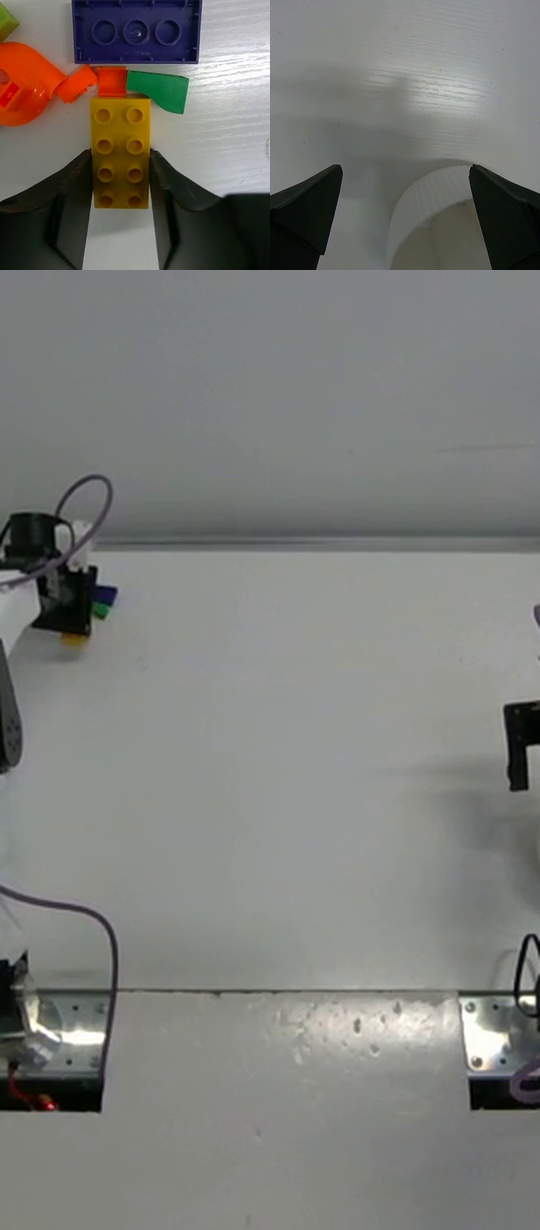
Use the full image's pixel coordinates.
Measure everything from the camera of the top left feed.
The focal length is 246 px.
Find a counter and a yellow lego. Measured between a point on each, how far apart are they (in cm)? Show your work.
Counter: pixel (255, 130), depth: about 14.3 cm
Yellow lego: pixel (120, 143), depth: about 13.0 cm
Gap in the image plane: about 7.9 cm
Depth gap = 14.3 - 13.0 = 1.3 cm
Total distance = sqrt(gap in the image plane^2 + depth gap^2) = sqrt(7.9^2 + 1.3^2) = 8.0 cm
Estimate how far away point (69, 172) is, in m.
0.105
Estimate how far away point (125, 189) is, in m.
0.136
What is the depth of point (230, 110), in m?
0.141
